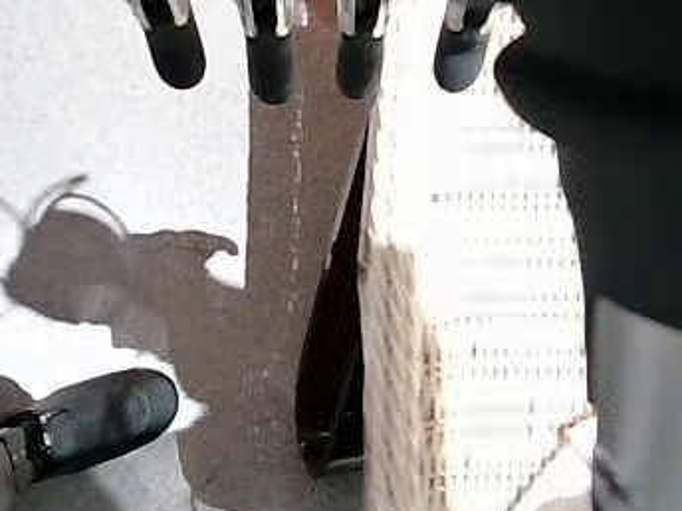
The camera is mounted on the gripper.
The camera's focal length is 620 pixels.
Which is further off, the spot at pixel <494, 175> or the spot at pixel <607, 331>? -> The spot at pixel <494, 175> sits farther back.
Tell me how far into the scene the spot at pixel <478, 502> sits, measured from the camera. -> 27.9 cm.
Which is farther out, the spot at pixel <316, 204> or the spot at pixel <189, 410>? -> The spot at pixel <316, 204> is further away.
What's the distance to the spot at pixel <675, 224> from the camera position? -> 6.5 cm.
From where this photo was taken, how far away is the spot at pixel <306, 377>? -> About 55.7 cm.
